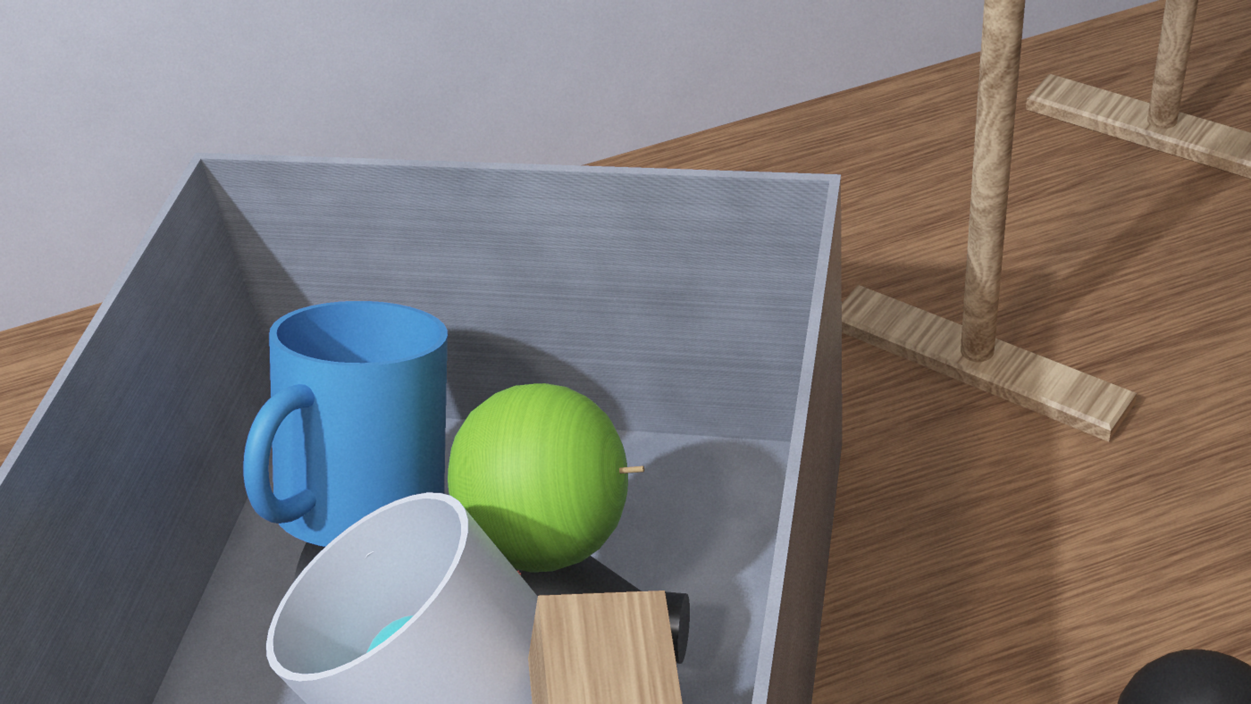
Of the two, the spot at pixel x=1118, y=126 and the spot at pixel x=392, y=507, the farther is the spot at pixel x=1118, y=126.
Of the spot at pixel x=1148, y=321 and the mug at x=348, y=416, the one with the larger depth is the spot at pixel x=1148, y=321.
In camera coordinates, the spot at pixel x=192, y=256 has a depth of 724 mm.
The range from the camera to the spot at pixel x=474, y=518 is 627 mm.
From the viewpoint of this photo, the spot at pixel x=870, y=326 is 829 mm away.
Along the camera's viewing axis, the spot at pixel x=255, y=514 is 789 mm out.
